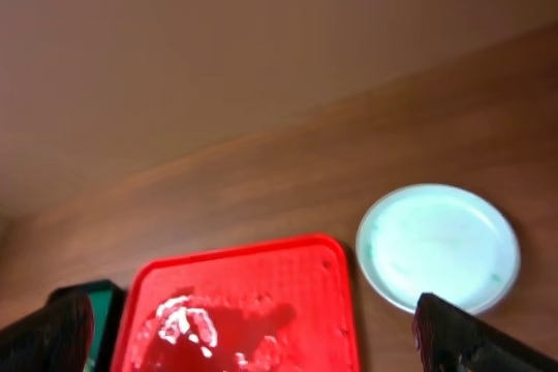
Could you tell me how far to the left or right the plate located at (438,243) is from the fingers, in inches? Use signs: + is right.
9.9
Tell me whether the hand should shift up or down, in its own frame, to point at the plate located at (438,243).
down
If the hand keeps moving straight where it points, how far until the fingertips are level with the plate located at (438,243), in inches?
12.3
